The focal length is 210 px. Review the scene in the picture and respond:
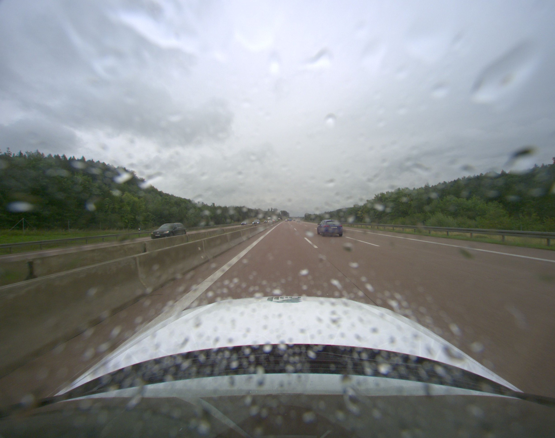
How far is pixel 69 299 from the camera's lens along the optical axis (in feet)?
9.66

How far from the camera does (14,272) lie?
159 inches

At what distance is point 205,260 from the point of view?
7.54 metres

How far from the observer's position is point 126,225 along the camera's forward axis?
160ft

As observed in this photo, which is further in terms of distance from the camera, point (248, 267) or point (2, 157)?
point (2, 157)

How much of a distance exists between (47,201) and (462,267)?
43864 millimetres

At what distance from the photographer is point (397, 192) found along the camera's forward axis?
74416 millimetres

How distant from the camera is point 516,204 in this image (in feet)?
152

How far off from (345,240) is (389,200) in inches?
2786

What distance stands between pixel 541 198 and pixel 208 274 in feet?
190

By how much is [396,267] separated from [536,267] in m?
4.07

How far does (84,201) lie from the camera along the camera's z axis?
1454 inches

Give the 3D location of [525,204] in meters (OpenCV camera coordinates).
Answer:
(54.72, -2.98, 46.50)

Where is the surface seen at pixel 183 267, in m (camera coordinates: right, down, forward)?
(-2.81, 1.39, 5.93)

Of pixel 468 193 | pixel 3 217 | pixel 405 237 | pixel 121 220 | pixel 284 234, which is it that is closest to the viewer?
pixel 405 237

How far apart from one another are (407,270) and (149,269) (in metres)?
6.73

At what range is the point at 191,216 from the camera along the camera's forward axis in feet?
261

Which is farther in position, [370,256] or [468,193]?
[468,193]

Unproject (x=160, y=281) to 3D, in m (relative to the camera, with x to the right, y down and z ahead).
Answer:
(-2.83, 1.46, 4.86)

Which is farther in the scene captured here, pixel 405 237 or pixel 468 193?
pixel 468 193

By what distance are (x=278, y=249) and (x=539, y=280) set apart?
8442mm

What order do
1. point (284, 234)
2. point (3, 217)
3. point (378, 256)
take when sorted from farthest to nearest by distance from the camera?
1. point (3, 217)
2. point (284, 234)
3. point (378, 256)

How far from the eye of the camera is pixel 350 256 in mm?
8114
